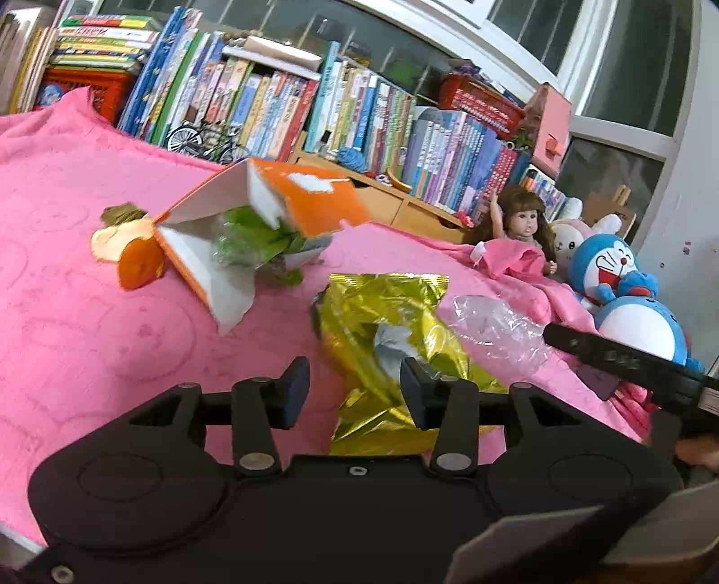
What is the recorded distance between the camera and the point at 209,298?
19.6 centimetres

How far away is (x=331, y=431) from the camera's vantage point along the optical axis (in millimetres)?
167

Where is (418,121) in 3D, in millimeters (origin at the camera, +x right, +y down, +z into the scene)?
(135, -361, 675)

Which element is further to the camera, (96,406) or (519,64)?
(519,64)

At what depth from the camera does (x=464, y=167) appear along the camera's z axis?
0.73 metres

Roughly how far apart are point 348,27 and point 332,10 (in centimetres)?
7.0

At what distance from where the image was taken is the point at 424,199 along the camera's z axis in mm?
721

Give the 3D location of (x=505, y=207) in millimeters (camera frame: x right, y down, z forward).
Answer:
(320, -166, 663)

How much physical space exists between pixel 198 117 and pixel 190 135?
4.1 centimetres

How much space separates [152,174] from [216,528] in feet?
1.57

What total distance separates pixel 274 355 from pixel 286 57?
600mm

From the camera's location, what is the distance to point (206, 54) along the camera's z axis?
48.0 cm

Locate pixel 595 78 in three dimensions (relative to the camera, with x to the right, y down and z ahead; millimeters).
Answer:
(791, -684, 742)

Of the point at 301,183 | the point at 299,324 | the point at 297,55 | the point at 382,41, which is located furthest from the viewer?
the point at 382,41

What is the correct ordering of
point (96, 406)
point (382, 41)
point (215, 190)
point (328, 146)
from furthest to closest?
point (382, 41)
point (328, 146)
point (215, 190)
point (96, 406)

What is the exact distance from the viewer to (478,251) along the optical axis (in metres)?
0.65

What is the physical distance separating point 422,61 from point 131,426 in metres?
1.04

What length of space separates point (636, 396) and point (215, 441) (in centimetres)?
50.8

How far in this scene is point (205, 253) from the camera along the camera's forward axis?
0.20m

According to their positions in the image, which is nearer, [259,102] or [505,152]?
[259,102]

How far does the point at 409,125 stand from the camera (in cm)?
68.6

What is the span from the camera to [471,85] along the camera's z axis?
657 millimetres
